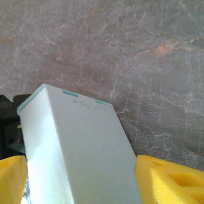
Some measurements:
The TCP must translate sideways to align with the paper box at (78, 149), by 0.1 centimetres to the left.
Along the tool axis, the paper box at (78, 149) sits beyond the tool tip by 2.1 centimetres.
